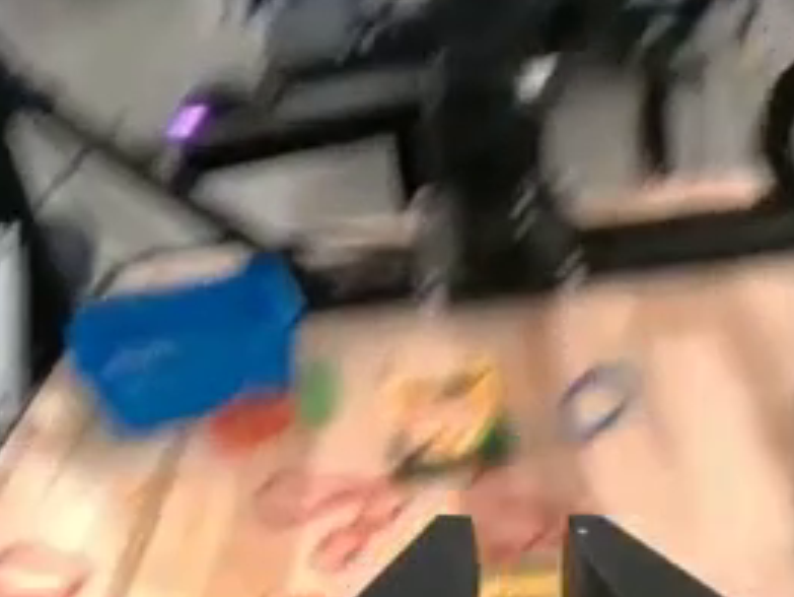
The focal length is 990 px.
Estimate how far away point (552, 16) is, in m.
0.502
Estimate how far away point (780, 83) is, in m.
0.619
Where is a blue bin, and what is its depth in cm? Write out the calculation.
Location: (174, 348)
Endpoints: (82, 376), (300, 318)
Size in the image = √((300 - 82)² + (376 - 318)²) = 226 px
True size ≈ 15.7 cm
Depth = focal length × true size / size in the image = 990 × 15.7 / 226 = 68.8 cm
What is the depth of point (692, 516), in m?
0.515
